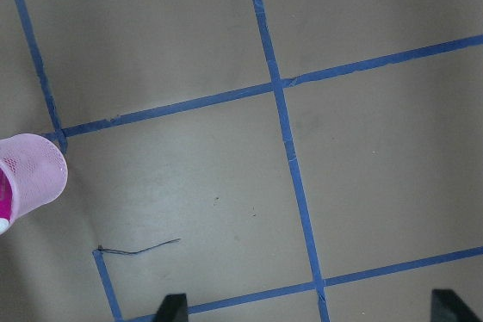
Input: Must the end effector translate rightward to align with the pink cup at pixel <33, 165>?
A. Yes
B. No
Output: B
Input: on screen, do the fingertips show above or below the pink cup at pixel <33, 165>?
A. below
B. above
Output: A
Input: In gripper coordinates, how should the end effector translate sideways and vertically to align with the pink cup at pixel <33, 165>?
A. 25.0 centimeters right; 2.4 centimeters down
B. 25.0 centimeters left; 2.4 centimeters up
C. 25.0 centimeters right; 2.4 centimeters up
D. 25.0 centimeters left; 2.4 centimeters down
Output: B
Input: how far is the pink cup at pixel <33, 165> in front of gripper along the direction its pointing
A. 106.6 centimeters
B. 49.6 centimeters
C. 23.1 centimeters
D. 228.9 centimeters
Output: C
